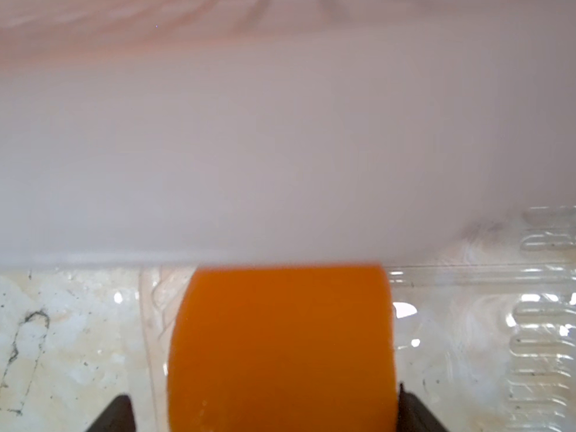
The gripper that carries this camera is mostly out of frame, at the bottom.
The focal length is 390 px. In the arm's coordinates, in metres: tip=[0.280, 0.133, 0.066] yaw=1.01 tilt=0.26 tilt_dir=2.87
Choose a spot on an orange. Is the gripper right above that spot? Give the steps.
Orange: at (281, 376)
Where the gripper would land: (261, 424)
Gap right in the image ≈ 0.004 m
Gap up in the image ≈ 0.014 m
Image right, in the arm's axes = (cos(yaw), sin(yaw)) = (cos(1.01), sin(1.01)) = (0.532, 0.847)
Image up, in the arm's axes = (-sin(yaw), cos(yaw)) = (-0.847, 0.532)
Move = gap right × image right + gap up × image up = 0.004 × (0.532, 0.847) + 0.014 × (-0.847, 0.532) = (-0.010, 0.011) m
Goal = tip + move = (0.280, 0.133) + (-0.010, 0.011) = (0.270, 0.144) m
Distance to move = √((-0.010)² + 0.011²) = 0.015 m
Lined up (within 0.02 m)? 0.015 < 0.02, so yes
